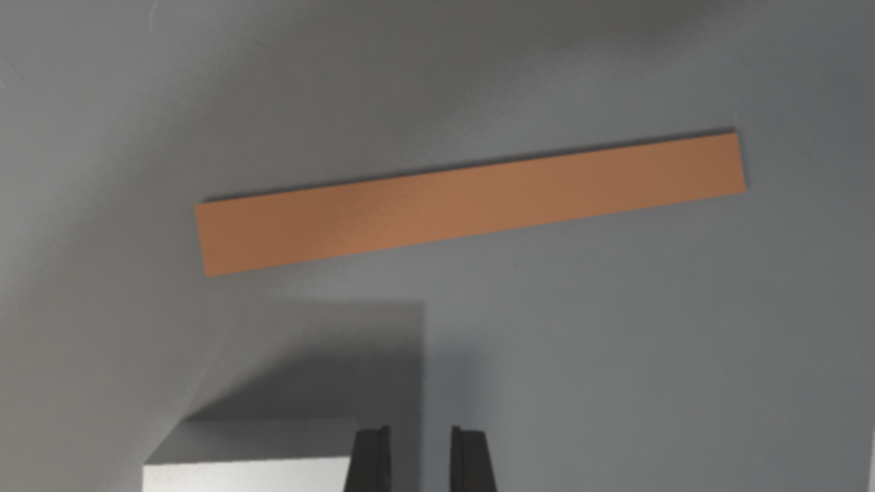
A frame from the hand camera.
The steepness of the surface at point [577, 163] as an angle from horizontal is 0 degrees.
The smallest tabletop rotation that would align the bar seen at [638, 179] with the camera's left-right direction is 9 degrees.
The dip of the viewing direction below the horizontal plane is 77 degrees.
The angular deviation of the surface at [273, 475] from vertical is 90 degrees.
